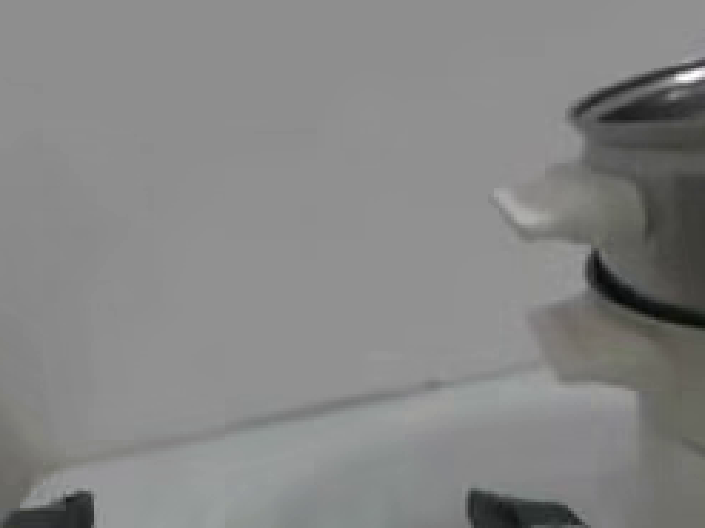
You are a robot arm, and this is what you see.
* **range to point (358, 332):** 0.741m
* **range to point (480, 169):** 0.719m
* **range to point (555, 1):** 0.696m
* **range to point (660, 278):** 0.368m
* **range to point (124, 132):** 0.700m
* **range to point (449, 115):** 0.709m
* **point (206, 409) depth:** 0.749m
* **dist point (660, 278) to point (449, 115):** 0.362m
